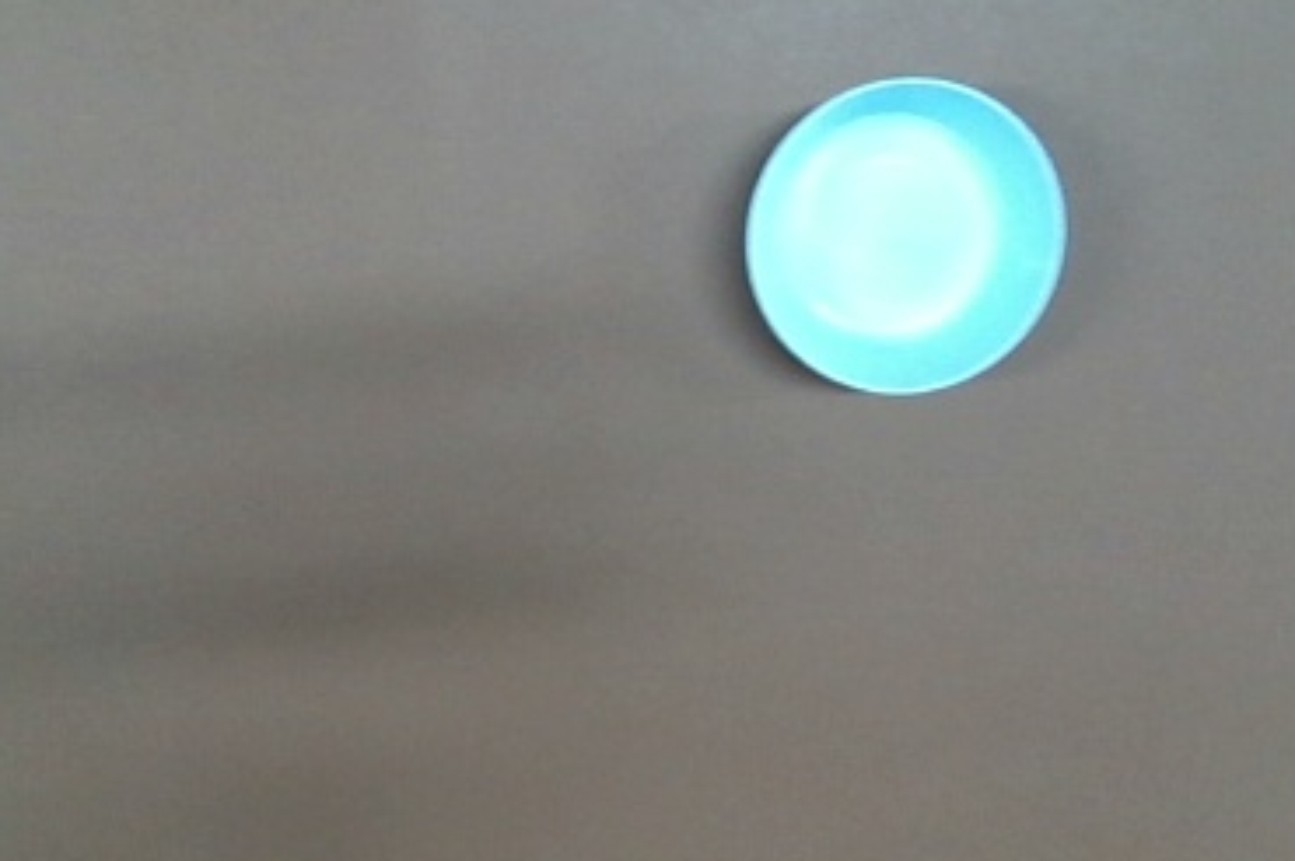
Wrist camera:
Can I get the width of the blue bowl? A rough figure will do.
12 cm
